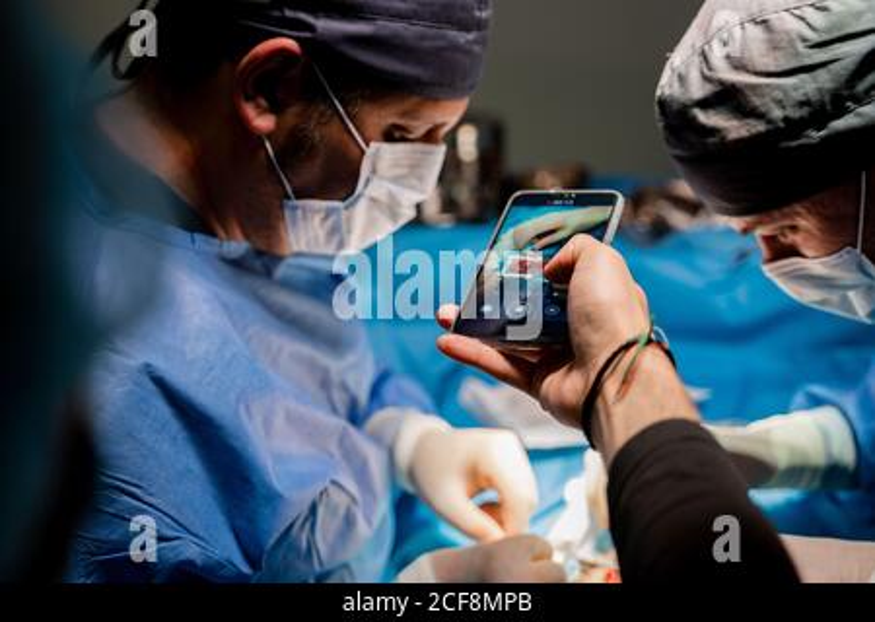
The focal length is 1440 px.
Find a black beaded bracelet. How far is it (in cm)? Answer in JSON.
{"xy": [609, 368], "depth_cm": 94.2}
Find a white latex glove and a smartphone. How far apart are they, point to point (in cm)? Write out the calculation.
White latex glove: at (461, 471), depth ~ 121.8 cm
Smartphone: at (522, 263), depth ~ 110.2 cm
Offset across the image ~ 17.8 cm
Depth offset = 121.8 - 110.2 = 11.6 cm
Total distance = sqrt(offset across the image**2 + depth offset**2) = sqrt(17.8**2 + 11.6**2) = 21.2 cm
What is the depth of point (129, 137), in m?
1.139
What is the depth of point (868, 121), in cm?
106.2
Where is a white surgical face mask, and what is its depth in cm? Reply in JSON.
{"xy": [370, 199], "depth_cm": 115.4}
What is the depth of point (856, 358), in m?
1.227
